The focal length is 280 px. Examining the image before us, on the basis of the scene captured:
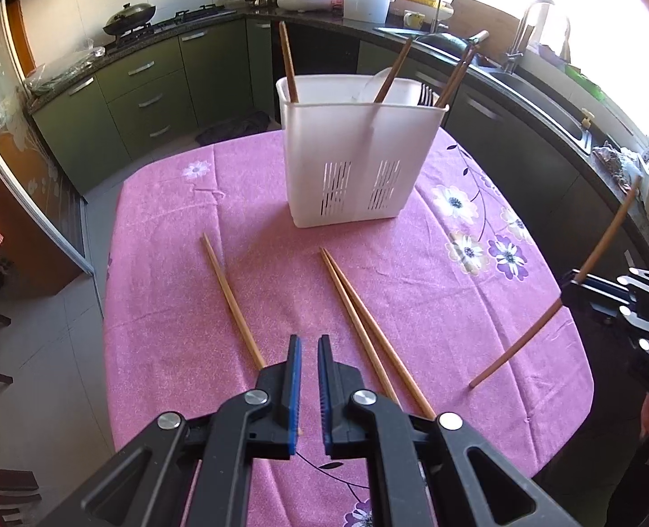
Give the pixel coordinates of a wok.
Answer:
[129, 15]

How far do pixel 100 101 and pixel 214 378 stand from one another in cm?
157.0

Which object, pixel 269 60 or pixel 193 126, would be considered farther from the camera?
pixel 193 126

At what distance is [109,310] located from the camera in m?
0.24

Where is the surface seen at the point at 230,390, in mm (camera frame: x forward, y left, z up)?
(217, 83, -113)

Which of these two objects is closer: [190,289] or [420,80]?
[190,289]

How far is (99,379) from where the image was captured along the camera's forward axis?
77.6 cm

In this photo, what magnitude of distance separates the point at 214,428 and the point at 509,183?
0.86 m

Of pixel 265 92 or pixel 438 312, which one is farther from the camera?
pixel 265 92

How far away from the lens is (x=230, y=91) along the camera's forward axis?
1.43 metres

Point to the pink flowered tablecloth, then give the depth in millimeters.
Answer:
[167,233], 301 millimeters

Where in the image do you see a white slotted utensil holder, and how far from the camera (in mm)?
(355, 161), 238 mm

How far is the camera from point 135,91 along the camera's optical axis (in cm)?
100.4

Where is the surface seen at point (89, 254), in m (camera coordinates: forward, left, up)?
(1.045, 1.203, 0.066)

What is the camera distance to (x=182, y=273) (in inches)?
10.83

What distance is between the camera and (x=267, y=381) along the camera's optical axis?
0.09 metres

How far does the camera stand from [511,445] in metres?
0.20

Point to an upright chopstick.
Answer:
[603, 246]

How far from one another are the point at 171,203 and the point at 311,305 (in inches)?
9.34

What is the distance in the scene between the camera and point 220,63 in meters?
1.22

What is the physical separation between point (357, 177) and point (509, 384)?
27.6cm
